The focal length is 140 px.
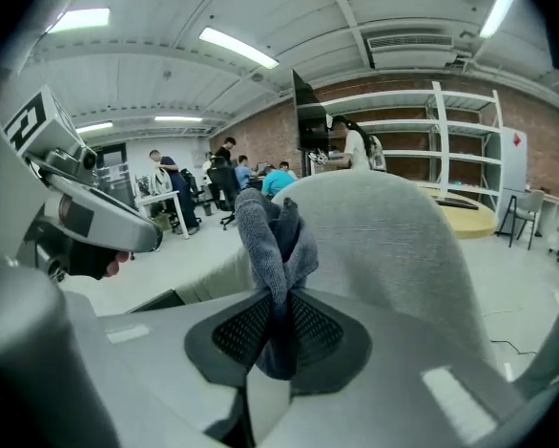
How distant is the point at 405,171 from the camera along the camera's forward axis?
1771mm

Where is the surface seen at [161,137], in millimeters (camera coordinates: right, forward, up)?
(-3902, 3499, 2792)

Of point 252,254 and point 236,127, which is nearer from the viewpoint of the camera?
point 252,254

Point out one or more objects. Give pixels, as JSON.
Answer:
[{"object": "dark blue cloth", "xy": [273, 236]}]

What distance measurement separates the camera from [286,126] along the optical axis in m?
2.85

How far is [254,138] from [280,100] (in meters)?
1.22

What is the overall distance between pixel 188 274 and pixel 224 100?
12.877ft

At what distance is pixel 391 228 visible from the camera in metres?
0.15

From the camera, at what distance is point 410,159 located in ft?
5.43

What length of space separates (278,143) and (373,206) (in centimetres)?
352.9

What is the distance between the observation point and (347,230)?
0.19 m

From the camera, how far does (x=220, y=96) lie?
8.067ft

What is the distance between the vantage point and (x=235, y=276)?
275mm

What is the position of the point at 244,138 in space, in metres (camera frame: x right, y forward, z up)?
(-1.024, 3.711, 2.471)

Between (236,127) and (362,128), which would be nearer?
(362,128)

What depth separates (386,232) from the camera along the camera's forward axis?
0.516 feet

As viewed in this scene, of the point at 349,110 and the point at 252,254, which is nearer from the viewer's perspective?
the point at 252,254

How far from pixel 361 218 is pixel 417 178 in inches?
105.22
